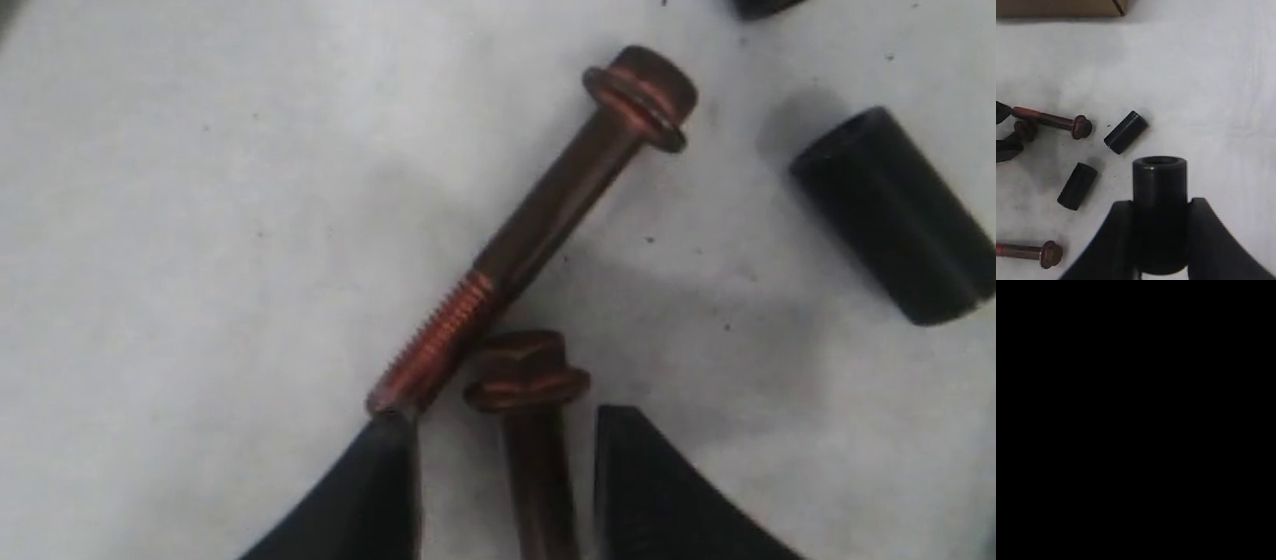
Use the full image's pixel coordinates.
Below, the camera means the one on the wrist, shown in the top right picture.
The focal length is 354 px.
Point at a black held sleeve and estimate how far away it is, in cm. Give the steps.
Position in the image: (1160, 207)
Edge pixels: (1160, 156), (1160, 274)
Size in the image = 274 - 156 = 118 px
Actual size ~ 3.6 cm
Distance = focal length * actual size / size in the image = 354 * 3.6 / 118 = 10.8 cm
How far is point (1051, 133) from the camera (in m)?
0.294
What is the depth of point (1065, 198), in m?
0.270
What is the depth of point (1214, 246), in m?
0.085
